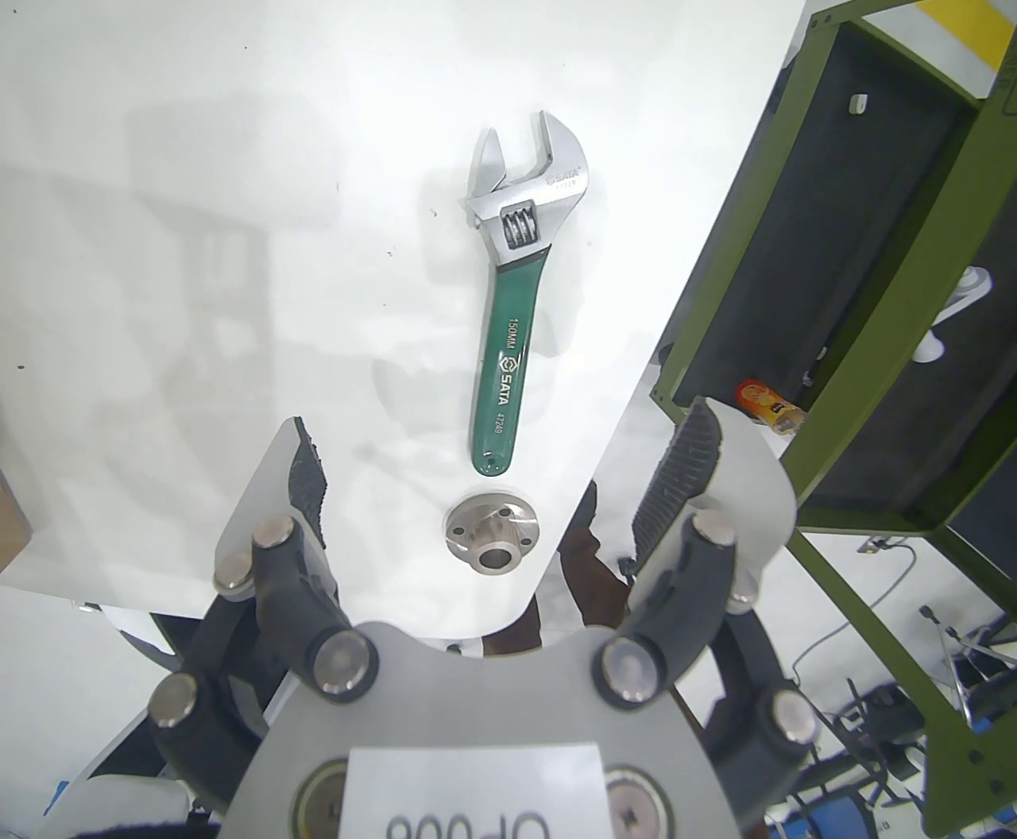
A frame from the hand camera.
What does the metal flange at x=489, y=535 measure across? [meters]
0.047 meters.

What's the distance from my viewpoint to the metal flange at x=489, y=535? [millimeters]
206 millimeters.

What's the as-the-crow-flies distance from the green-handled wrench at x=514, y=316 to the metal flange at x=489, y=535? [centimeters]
11.9 centimeters.

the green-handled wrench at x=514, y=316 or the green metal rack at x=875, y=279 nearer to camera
The green-handled wrench.

